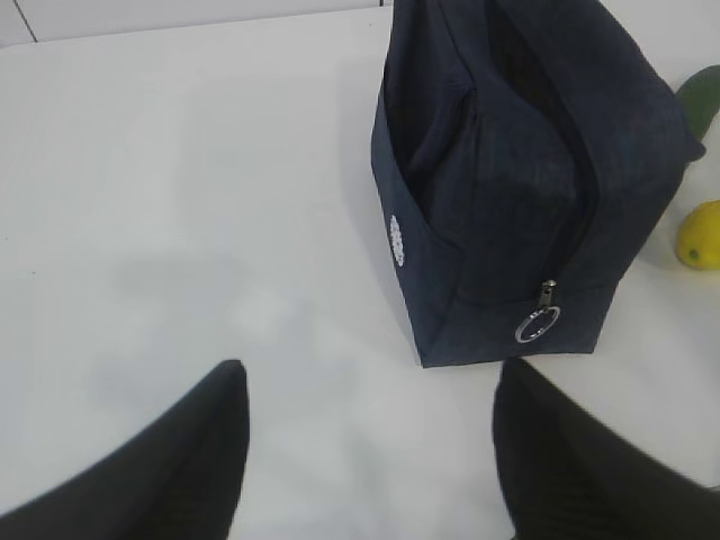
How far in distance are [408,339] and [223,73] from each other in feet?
1.128

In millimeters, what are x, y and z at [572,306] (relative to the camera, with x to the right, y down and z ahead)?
(120, 31, 314)

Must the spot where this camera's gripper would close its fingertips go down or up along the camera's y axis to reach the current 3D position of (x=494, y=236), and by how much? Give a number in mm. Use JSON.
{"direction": "up", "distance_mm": 39}

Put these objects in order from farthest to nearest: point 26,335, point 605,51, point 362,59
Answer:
point 362,59 → point 26,335 → point 605,51

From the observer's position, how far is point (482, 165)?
0.247m

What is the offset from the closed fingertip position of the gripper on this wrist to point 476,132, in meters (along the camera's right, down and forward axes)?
(0.051, -0.086, 0.131)

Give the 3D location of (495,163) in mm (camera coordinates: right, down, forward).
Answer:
(60, -39, 246)

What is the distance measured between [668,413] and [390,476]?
0.587 feet

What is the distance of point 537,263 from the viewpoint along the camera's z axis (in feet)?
0.923

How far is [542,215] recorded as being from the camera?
10.14 inches

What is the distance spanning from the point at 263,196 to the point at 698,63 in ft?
1.486

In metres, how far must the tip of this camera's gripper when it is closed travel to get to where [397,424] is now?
0.239

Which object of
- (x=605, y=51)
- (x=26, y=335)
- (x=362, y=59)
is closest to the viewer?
(x=605, y=51)

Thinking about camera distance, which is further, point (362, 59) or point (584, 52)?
point (362, 59)

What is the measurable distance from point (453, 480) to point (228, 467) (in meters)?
0.254

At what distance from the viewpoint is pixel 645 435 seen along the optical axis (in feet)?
1.118

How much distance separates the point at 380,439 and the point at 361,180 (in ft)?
0.719

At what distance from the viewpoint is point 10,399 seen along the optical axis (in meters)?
0.358

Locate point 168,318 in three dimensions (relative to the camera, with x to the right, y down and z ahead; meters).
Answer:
(-0.135, 0.047, 0.392)

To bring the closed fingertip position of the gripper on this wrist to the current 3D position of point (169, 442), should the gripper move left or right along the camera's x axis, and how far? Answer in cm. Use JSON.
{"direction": "left", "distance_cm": 3.1}

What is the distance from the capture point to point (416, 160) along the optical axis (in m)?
0.307

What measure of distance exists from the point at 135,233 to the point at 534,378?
39.5 cm

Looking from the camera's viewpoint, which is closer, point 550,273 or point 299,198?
point 550,273

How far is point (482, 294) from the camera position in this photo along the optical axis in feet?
0.966

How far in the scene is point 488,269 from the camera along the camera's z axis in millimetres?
281

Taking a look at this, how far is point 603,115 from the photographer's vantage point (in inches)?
10.22
